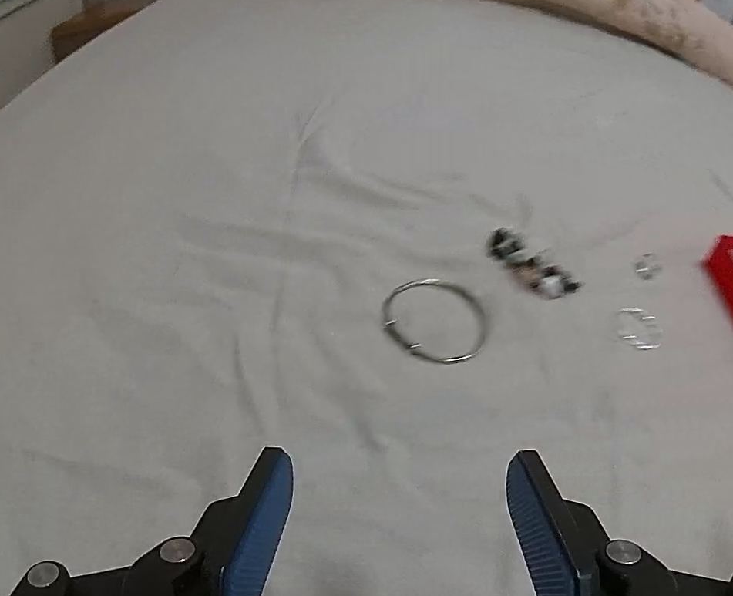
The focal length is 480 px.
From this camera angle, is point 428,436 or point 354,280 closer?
point 428,436

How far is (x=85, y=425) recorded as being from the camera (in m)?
0.234

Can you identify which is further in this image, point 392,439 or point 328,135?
point 328,135

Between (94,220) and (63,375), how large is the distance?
15.9 centimetres

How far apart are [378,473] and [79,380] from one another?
0.191 metres

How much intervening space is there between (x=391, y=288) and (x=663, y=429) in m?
0.203

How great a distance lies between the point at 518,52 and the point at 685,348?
2.138 feet

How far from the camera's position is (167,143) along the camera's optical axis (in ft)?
1.449

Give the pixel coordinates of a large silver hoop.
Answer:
(434, 321)

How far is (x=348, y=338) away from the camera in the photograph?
287 mm

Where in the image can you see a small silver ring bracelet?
(639, 329)

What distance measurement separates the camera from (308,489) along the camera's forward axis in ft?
0.725

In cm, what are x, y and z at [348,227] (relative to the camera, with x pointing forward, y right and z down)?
(35.7, -1.4, -5.3)

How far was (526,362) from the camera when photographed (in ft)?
0.927

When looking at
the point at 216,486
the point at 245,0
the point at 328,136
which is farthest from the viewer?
the point at 245,0

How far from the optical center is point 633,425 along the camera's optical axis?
254 mm

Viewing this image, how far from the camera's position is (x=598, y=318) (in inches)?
12.25

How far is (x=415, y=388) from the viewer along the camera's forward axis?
0.265 metres

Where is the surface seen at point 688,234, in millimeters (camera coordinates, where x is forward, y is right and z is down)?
(404, 328, -73)
